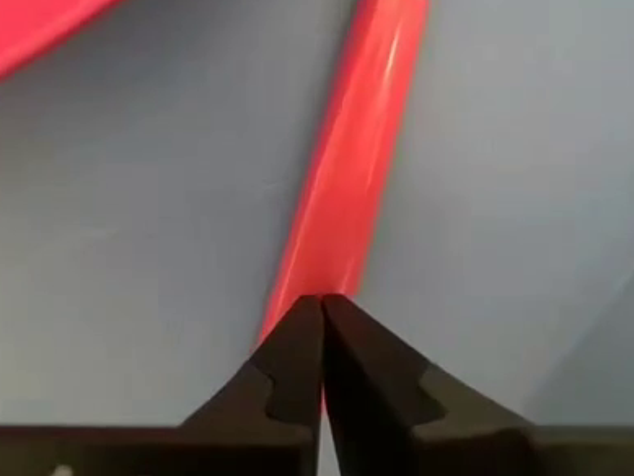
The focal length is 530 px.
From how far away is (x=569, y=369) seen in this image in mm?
130

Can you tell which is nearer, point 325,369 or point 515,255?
point 325,369

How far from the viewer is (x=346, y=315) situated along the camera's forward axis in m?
0.094

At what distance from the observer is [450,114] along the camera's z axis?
4.19 inches

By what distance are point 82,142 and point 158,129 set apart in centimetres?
1.4

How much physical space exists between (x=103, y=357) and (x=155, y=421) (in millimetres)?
19

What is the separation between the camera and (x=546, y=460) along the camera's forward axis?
0.037 meters

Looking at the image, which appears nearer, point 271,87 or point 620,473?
point 620,473

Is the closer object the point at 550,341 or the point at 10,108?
the point at 10,108

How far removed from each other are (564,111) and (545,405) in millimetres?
69

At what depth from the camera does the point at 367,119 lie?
0.329 ft

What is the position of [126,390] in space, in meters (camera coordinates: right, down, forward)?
(-0.041, 0.032, 0.109)

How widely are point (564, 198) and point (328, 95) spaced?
0.055 m

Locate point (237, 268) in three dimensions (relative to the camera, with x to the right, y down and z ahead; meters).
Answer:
(-0.016, 0.006, 0.106)

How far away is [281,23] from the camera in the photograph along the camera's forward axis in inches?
3.74

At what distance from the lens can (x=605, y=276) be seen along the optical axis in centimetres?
12.4

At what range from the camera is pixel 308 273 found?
107 mm
